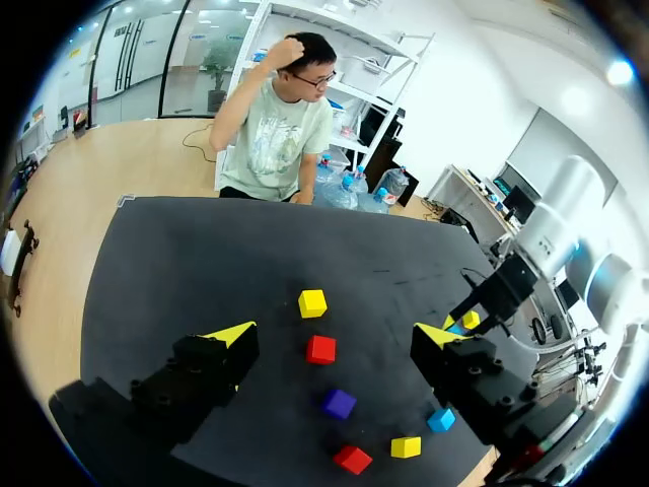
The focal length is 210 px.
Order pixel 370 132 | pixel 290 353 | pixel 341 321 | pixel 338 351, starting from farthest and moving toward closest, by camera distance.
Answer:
pixel 370 132, pixel 341 321, pixel 338 351, pixel 290 353

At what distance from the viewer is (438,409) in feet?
0.836

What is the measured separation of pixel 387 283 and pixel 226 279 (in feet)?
0.967

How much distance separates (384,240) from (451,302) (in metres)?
0.230

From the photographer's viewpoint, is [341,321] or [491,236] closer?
[341,321]

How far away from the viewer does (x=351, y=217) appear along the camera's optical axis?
512 mm

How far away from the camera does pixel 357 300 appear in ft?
1.165

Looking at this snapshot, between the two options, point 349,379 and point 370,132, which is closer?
point 349,379

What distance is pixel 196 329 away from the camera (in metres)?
0.216

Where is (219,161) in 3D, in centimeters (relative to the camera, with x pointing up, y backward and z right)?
(61.3, -127.2, -81.5)

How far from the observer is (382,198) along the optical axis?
1433 millimetres

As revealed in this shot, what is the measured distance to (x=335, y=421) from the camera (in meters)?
0.206

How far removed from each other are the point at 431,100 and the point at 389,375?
8.776ft

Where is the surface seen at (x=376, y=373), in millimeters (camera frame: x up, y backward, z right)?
(-187, -275, 63)

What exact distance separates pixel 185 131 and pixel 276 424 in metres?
3.056

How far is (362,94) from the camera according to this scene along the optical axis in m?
1.182

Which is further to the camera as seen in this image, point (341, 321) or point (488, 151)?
point (488, 151)

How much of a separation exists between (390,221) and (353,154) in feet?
5.445

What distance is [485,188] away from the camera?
2.323 m

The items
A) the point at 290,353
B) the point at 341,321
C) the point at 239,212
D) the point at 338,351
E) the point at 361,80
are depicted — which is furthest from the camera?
the point at 361,80

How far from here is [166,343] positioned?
0.183 meters

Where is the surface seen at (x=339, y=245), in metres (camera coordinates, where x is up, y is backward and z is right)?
(0.006, -0.430, 0.010)

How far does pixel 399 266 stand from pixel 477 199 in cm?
323.6
